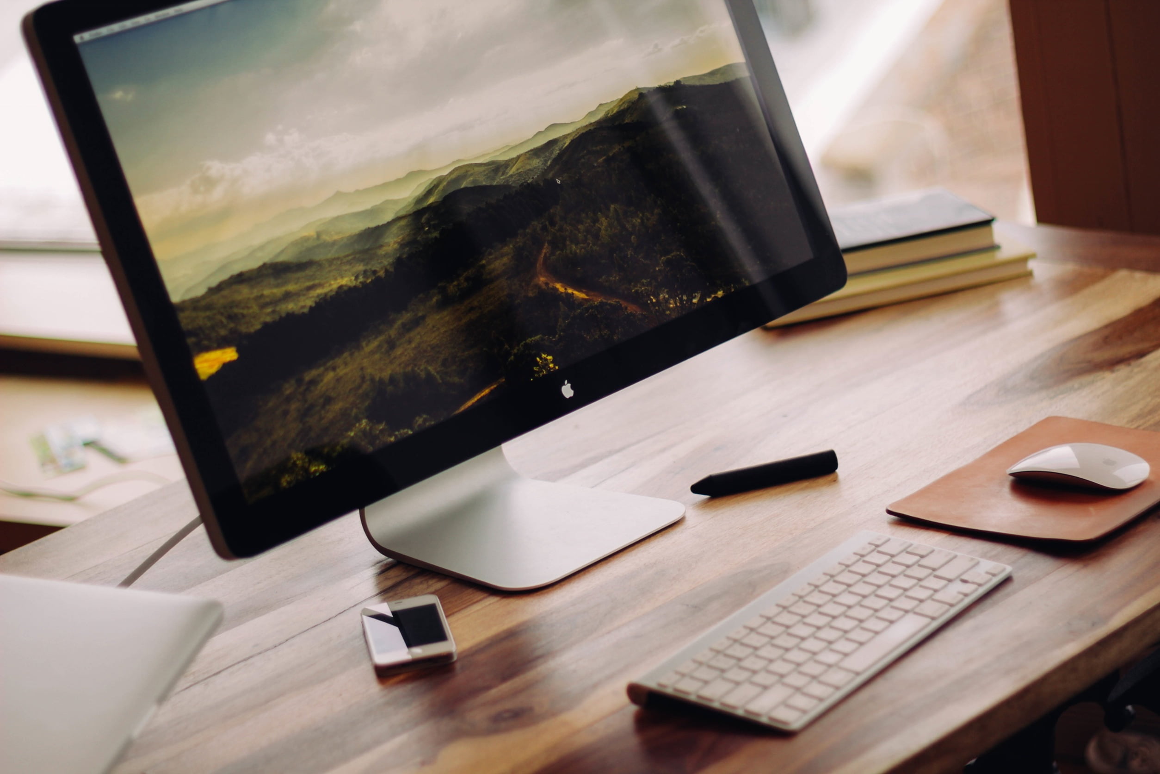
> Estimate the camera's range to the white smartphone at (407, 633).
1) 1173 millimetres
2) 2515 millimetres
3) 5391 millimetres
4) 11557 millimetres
1
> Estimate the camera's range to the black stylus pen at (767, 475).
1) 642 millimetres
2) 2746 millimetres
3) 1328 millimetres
3
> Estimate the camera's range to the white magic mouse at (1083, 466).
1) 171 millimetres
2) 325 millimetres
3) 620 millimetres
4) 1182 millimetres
4
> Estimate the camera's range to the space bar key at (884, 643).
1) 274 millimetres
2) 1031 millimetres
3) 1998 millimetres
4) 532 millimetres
2
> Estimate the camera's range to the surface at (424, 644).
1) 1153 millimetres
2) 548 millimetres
1
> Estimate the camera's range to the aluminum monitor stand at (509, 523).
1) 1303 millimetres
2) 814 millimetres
1
